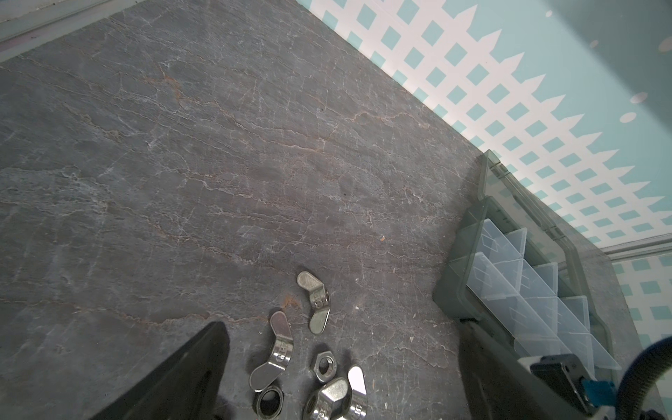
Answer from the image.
how much do we translate the arm in the plane perpendicular to the gripper's axis to target the hex nut at pixel (x=325, y=365)
Report lengths in millimetres. Answer in a sentence.
Answer:
Depth aside, aligning with the hex nut at pixel (x=325, y=365) needs a move of 13mm left and 135mm down.
How far forward along the approach axis does the hex nut at pixel (x=325, y=365) sit relative to the gripper's fingertips (millimetres)? Answer in a sentence.
Answer:
Counting only the direction the gripper points, the hex nut at pixel (x=325, y=365) is ahead of the jaw tips by 69mm.
